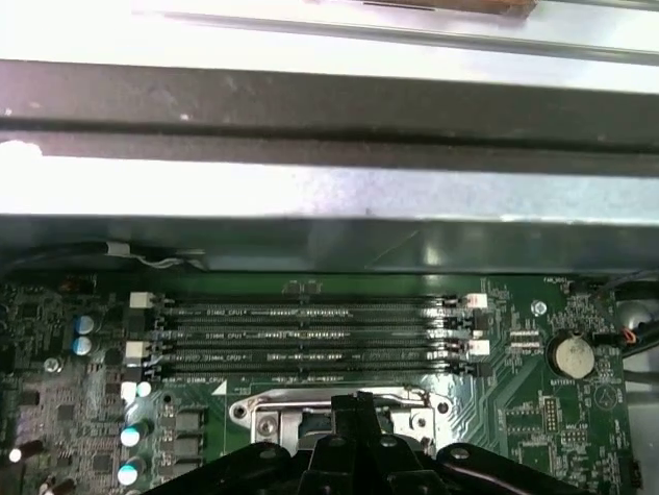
How much deeper does the coin battery at <572, 355> sit in the image than the case wall at <331, 123> in inches? Round it. Spell it out.

six inches

Work out which of pixel <548, 14> and pixel <318, 410> is closer to the camera.

pixel <318, 410>

the depth at pixel <171, 442> in inches? Round it. Spell it out.

seven inches

Can you tell how far pixel <388, 71> is from the camera in inches? Round it. Spell it out.

nine inches

